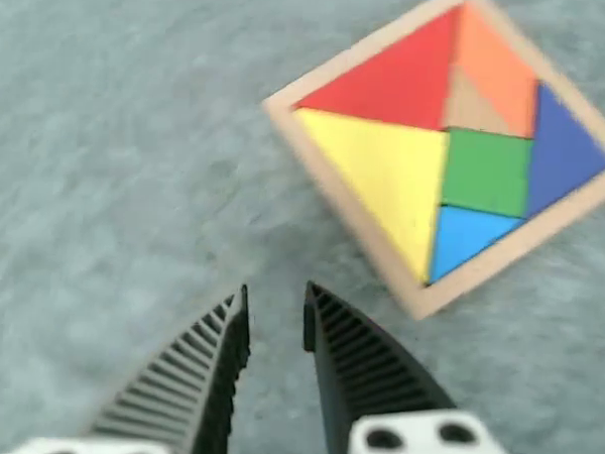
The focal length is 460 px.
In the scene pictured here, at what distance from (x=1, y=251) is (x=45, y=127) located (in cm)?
6.1

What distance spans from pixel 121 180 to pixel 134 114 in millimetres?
31

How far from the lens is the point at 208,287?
19.3 cm

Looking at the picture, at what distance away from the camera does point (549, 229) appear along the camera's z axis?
181 mm

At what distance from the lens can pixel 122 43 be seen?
0.215 meters

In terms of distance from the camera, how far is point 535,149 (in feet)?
0.609

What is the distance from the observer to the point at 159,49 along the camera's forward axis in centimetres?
21.2

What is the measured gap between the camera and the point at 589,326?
0.179 metres

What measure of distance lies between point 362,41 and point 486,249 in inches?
4.01

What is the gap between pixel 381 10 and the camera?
0.202 meters

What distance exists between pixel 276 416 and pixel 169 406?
0.105m

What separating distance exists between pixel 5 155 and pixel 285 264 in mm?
142

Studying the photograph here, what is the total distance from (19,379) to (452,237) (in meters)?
0.186

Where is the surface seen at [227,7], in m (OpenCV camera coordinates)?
(-0.035, -0.102, 0.212)

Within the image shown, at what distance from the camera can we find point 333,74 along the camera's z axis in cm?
19.8

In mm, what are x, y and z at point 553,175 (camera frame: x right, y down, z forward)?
(99, -21, 184)

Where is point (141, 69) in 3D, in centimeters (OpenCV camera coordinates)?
(-7.4, -7.3, 21.0)

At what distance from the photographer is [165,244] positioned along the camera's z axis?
19.9cm
